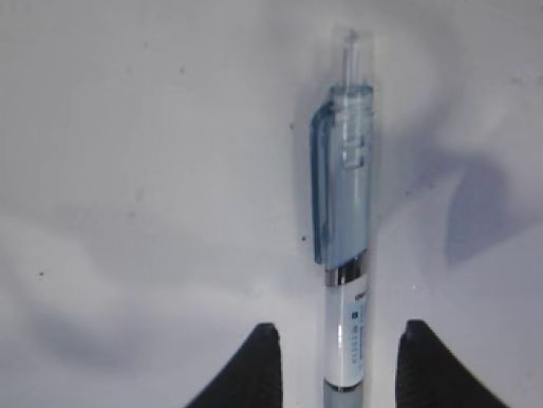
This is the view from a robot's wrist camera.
- how far is the pen seen at (348, 270) away from the gripper tips
- about 23mm
